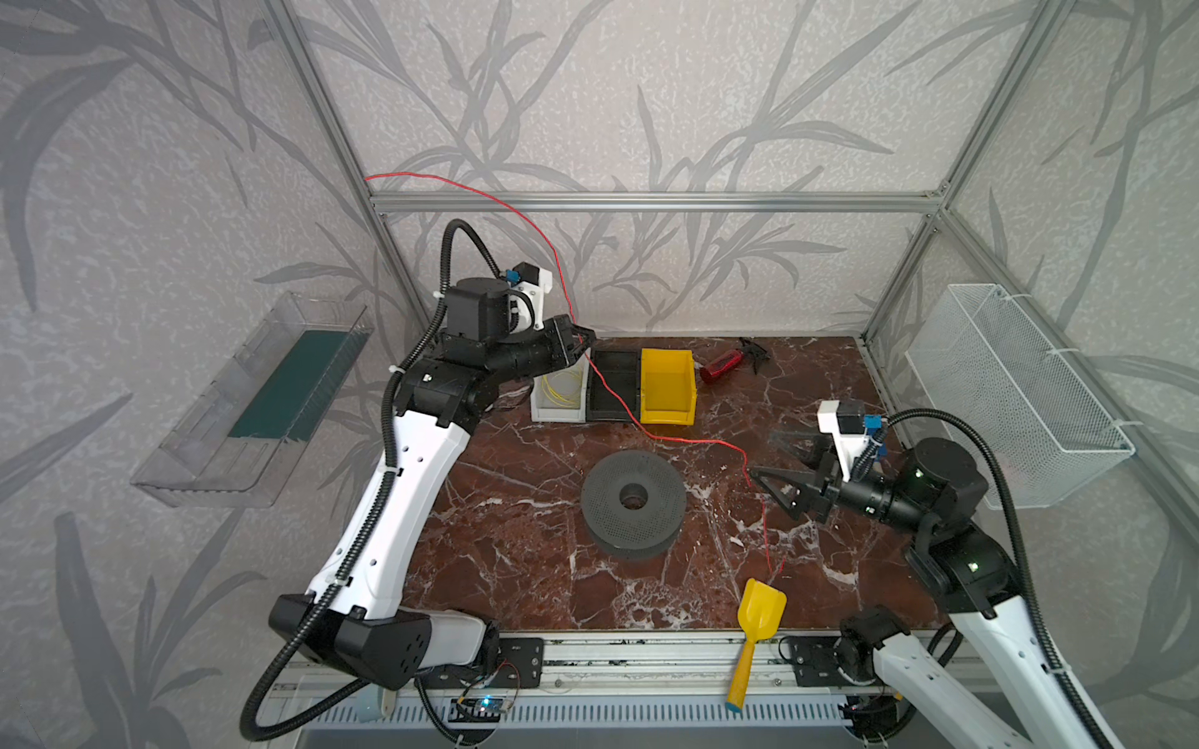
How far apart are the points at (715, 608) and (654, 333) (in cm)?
70.4
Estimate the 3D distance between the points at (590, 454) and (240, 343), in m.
0.62
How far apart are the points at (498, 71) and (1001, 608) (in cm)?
102.5
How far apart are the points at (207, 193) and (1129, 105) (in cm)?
127.0
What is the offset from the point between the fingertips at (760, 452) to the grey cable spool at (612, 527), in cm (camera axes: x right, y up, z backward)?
-20.8, -17.3, -22.2
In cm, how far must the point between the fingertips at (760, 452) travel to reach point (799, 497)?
8.1
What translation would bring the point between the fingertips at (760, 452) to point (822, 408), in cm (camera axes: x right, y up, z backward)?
4.8, 6.5, 8.1
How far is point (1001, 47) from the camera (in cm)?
77.3
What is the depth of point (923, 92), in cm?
83.3
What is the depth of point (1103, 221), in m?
0.67
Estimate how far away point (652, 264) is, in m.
1.12
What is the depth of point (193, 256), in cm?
60.2
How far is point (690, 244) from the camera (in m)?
1.08
